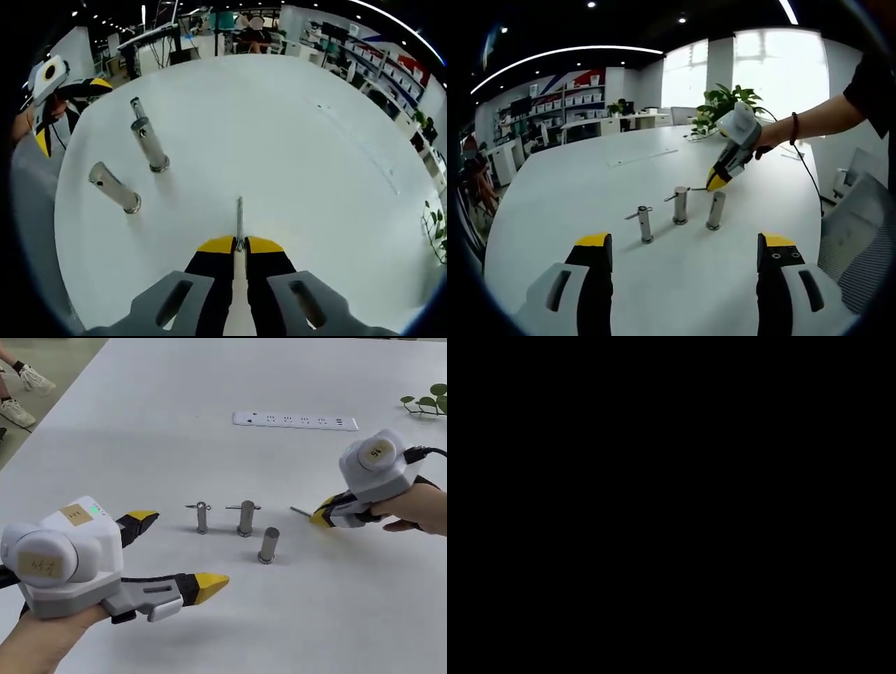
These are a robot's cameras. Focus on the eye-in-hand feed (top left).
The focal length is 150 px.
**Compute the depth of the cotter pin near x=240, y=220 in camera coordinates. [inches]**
I'd say 5.1 in.

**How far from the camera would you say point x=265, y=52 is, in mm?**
Point x=265, y=52 sits about 1720 mm away.

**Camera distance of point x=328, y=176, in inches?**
The depth is 6.4 in.

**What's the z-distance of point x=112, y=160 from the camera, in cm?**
The depth is 16.5 cm.

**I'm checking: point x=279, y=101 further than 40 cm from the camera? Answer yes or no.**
no

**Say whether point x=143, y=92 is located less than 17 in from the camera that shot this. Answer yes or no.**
yes

